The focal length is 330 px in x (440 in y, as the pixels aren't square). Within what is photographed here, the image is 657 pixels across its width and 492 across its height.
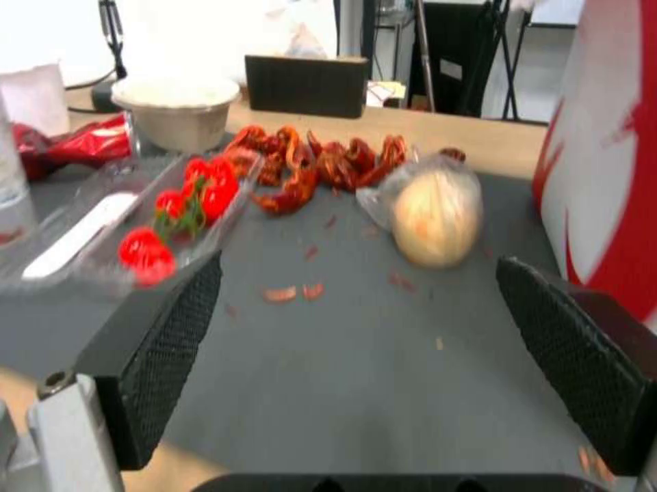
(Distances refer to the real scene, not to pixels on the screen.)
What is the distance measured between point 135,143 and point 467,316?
1.393 ft

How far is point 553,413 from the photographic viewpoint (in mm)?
202

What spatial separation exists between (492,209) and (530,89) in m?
2.534

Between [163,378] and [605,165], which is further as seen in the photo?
[605,165]

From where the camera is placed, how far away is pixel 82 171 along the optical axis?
1.431 feet

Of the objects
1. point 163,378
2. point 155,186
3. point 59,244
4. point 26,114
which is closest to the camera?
point 163,378

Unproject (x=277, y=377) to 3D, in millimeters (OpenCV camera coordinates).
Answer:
(-34, 65, 218)

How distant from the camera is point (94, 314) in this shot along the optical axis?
0.839ft

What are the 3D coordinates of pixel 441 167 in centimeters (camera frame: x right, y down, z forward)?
(11.0, -5.8, 32.4)

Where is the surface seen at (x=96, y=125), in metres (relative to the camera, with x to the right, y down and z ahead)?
(-0.294, -0.115, 0.414)

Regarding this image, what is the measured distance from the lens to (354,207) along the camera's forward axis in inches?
14.99

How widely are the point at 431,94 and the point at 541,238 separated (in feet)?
7.205

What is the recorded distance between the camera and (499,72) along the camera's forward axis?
7.268 ft

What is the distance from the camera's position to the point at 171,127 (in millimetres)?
444

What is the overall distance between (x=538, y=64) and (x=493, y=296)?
2656 millimetres

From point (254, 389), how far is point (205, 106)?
1.026 ft

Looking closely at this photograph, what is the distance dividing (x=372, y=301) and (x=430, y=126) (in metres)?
0.424

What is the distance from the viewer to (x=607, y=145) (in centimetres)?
21.5

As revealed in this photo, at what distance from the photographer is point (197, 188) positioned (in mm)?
337

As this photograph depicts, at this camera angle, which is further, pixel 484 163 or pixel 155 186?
pixel 484 163

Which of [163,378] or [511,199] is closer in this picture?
[163,378]

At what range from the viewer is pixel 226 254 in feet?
1.020

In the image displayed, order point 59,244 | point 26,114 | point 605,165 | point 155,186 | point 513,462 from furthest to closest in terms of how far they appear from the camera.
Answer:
1. point 26,114
2. point 155,186
3. point 59,244
4. point 605,165
5. point 513,462
